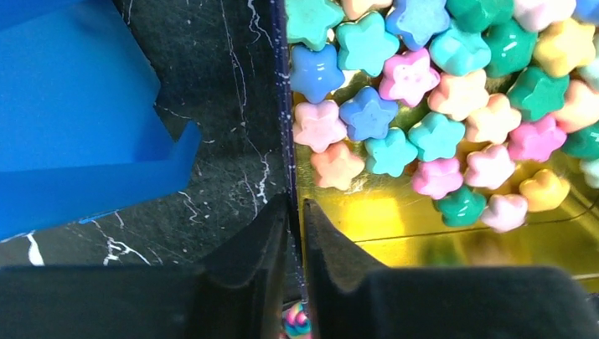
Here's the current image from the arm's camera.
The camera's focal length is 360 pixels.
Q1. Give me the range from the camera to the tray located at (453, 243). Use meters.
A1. 0.199 m.

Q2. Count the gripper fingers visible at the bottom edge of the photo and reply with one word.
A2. Two

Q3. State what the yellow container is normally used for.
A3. Holding or storing small items

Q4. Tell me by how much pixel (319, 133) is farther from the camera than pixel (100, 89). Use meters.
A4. 0.044 m.

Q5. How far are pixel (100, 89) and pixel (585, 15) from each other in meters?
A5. 0.169 m.

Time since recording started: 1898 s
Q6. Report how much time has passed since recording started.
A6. 1898 s

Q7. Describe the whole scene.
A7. A black gripper points toward the edge of a yellow container holding many glossy, star-shaped pieces in colours such as pink, blue, teal, green and orange. To the left is a blue object with a raised edge. Both rest on a dark surface with white, marble-like veins.

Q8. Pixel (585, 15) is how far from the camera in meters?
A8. 0.130 m.

